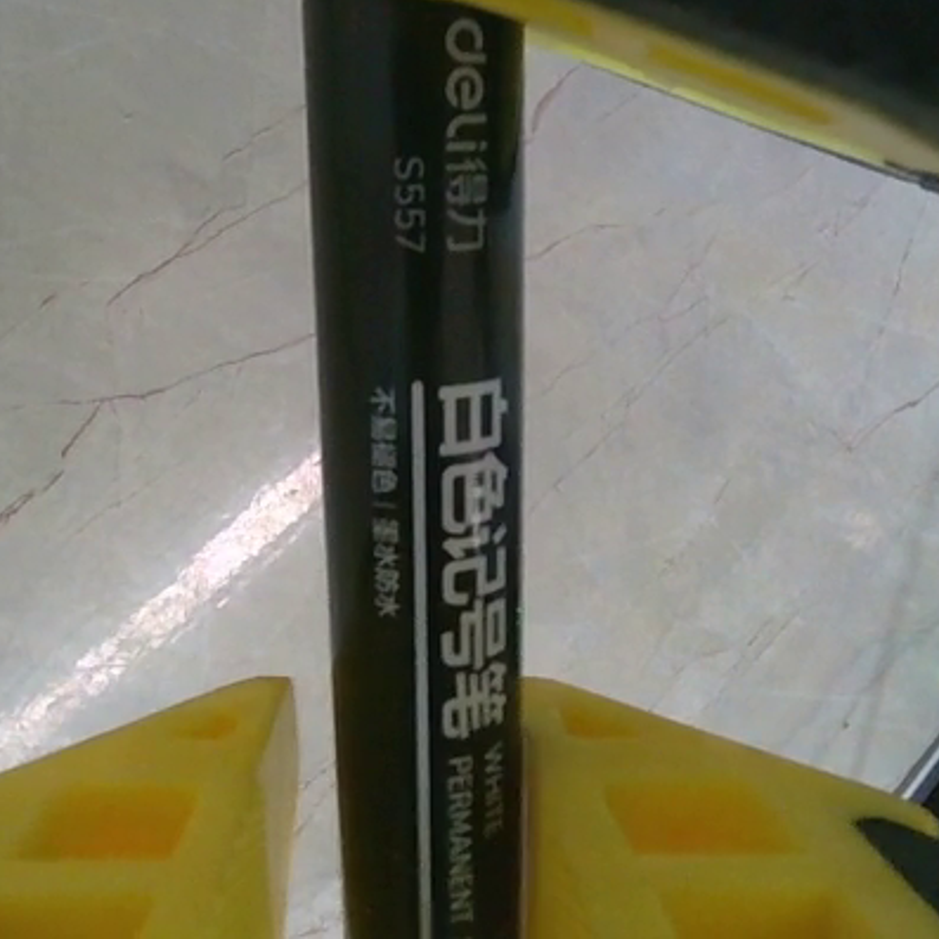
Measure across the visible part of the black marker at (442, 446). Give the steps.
Real size: about 1.6 cm
Edges: (322, 451), (518, 443)
Size in the image = sqrt((518 - 322)^2 + (451 - 443)^2) = 196 px
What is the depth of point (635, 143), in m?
0.18
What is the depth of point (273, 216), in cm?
14.8
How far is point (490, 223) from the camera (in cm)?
7.1
